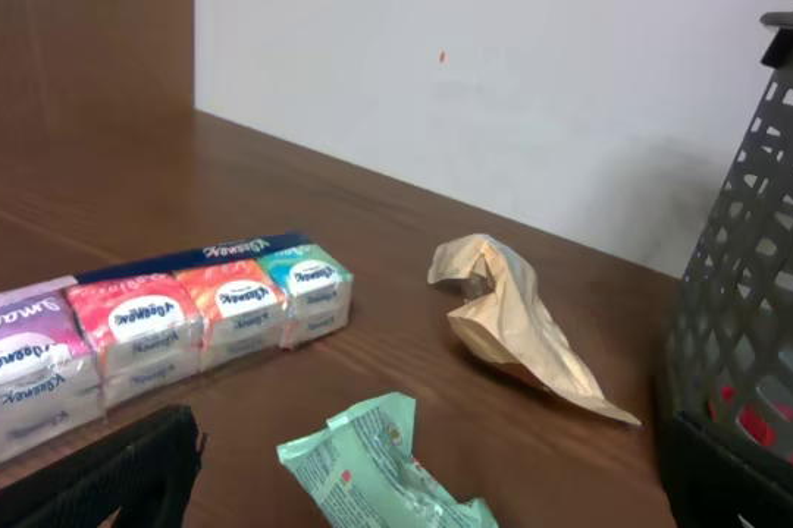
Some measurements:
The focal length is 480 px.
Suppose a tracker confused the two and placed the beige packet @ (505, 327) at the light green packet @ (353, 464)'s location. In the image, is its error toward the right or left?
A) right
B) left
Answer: B) left
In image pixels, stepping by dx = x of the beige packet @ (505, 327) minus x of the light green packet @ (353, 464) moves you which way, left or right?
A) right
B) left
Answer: A) right
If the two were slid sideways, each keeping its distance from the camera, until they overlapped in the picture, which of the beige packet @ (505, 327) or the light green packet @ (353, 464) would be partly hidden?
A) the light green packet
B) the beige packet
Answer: B) the beige packet
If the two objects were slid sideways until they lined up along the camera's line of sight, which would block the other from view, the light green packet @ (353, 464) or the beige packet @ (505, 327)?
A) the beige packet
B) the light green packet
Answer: B) the light green packet
